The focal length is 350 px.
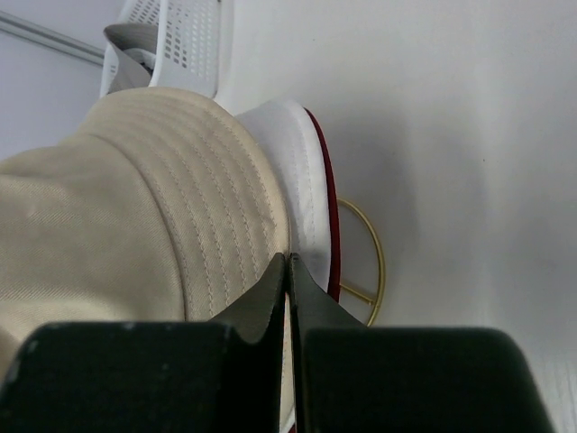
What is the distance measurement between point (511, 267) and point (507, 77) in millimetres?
121

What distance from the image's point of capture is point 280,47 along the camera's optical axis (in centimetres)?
42.5

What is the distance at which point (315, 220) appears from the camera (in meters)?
0.164

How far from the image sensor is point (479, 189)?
8.97 inches

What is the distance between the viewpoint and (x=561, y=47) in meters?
0.203

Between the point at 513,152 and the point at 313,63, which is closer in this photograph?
the point at 513,152

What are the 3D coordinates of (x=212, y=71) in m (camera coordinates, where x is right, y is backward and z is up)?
(-0.122, -0.535, 0.225)

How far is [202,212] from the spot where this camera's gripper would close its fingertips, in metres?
0.047

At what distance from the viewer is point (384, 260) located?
0.908 ft

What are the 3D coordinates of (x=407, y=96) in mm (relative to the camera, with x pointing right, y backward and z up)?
(91, -278, 97)

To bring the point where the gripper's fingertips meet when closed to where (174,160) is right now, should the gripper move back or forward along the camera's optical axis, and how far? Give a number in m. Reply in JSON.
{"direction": "forward", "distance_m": 0.020}

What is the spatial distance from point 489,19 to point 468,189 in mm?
117

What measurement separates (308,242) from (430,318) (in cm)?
13.2

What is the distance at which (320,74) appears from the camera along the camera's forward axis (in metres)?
0.362

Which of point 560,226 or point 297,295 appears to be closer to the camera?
point 297,295

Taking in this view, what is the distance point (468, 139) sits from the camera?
0.237 m

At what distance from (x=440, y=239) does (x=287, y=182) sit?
5.15 inches

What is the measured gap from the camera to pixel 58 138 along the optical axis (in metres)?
0.746

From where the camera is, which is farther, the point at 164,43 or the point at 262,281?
the point at 164,43

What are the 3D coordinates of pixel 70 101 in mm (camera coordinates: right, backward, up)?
(-489, -768, 259)

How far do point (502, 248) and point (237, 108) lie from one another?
382mm

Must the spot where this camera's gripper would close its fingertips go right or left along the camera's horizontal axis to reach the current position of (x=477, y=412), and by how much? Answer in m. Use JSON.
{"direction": "right", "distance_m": 0.017}

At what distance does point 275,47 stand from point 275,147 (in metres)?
0.307

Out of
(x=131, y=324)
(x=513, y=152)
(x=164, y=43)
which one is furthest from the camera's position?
(x=164, y=43)

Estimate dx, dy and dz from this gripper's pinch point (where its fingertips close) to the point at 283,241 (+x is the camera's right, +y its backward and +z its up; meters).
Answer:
(-0.003, -0.009, 0.007)

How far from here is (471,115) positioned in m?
0.237

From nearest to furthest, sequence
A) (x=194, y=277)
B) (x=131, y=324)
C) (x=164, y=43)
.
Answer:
(x=131, y=324) → (x=194, y=277) → (x=164, y=43)
